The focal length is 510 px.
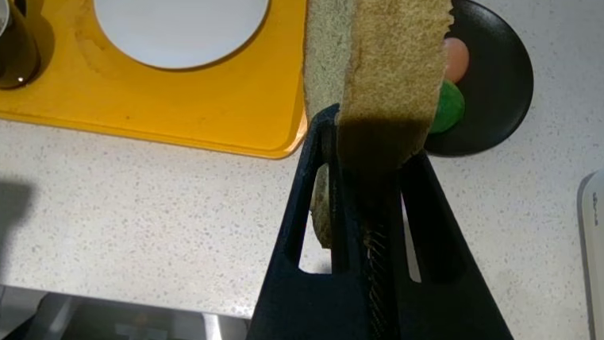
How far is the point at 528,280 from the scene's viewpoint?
21.31 inches

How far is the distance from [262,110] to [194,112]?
0.077m

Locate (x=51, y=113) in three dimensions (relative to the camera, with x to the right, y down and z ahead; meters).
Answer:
(-0.282, -0.064, 0.575)

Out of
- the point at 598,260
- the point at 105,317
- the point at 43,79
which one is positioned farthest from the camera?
the point at 105,317

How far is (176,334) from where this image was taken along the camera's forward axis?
1.138 metres

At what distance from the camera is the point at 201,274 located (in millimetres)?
534

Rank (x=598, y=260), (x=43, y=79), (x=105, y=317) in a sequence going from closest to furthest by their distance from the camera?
(x=598, y=260) → (x=43, y=79) → (x=105, y=317)

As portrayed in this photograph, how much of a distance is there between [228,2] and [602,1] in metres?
0.477

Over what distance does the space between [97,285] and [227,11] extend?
0.338 metres

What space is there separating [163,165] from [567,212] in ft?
1.481

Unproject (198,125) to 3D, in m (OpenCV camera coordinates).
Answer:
(-0.117, -0.051, 0.575)

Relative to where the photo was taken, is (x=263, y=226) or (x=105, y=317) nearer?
(x=263, y=226)

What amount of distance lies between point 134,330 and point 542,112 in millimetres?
948

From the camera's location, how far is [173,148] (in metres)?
0.569

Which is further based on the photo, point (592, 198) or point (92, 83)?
point (92, 83)

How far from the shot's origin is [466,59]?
21.89 inches

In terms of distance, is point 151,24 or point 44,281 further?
point 151,24

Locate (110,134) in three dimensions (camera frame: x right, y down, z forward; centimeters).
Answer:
(-21.4, -4.0, 57.1)

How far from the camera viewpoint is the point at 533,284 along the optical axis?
0.541 metres

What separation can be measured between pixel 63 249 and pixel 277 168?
240mm

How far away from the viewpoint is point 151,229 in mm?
546

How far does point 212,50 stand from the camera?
58.4cm

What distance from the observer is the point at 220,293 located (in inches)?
20.86
